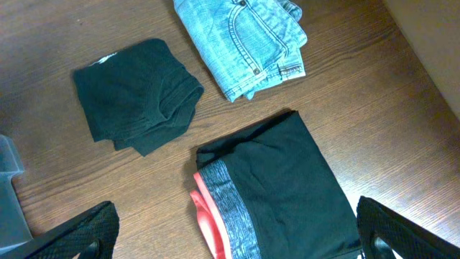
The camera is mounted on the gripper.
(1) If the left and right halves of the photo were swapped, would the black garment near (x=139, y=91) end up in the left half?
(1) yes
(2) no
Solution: 2
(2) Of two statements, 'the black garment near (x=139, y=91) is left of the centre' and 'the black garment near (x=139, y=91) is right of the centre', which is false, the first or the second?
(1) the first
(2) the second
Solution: 2
